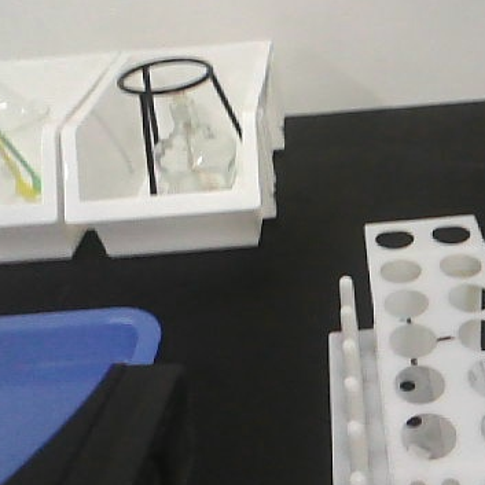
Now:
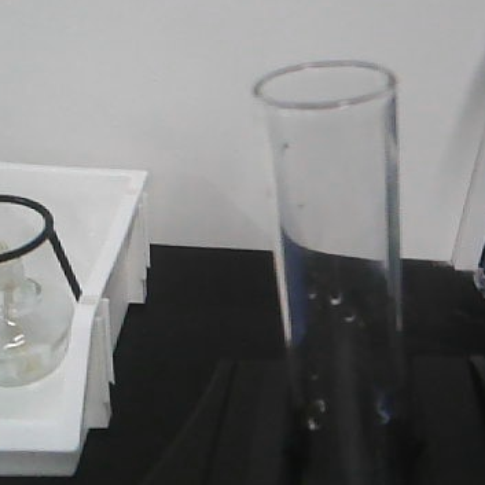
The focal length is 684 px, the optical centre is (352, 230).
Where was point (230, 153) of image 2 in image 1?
[334, 24]
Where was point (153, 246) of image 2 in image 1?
[283, 119]
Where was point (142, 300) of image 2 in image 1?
[282, 146]
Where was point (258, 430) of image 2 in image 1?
on the gripper
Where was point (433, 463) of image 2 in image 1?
on the gripper
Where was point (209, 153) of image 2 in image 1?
[317, 27]
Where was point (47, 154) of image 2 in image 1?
[193, 50]
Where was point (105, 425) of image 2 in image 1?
[273, 215]
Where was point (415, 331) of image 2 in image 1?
out of view
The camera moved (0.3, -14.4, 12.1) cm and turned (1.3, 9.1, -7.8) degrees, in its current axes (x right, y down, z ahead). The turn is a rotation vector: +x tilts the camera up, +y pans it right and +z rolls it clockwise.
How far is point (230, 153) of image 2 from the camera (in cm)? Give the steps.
Same point in image 1: (334, 24)
Lens distortion: small
With the camera's turn undone = (334, 24) rotated by (-1.3, -9.1, 7.8) degrees = (252, 30)
Parallax in y = 30 - 153 = -123 px
Pixels from centre = 30 - 230 = -200 px
Depth = (focal length * move down - pixels from centre * move ahead) / parallax = (684 * (-14.4) - (-200) * 12.1) / (-123) = (-9849.6 - (-2420)) / (-123) = -7429.6 / (-123) = 60.4 cm
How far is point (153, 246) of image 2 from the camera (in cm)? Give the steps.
Same point in image 1: (283, 119)
Lens distortion: small
With the camera's turn undone = (283, 119) rotated by (-1.3, -9.1, 7.8) degrees = (187, 116)
Parallax in y = 116 - 246 = -130 px
Pixels from centre = 116 - 230 = -114 px
Depth = (focal length * move down - pixels from centre * move ahead) / parallax = (684 * (-14.4) - (-114) * 12.1) / (-130) = (-9849.6 - (-1379.4)) / (-130) = -8470.2 / (-130) = 65.2 cm
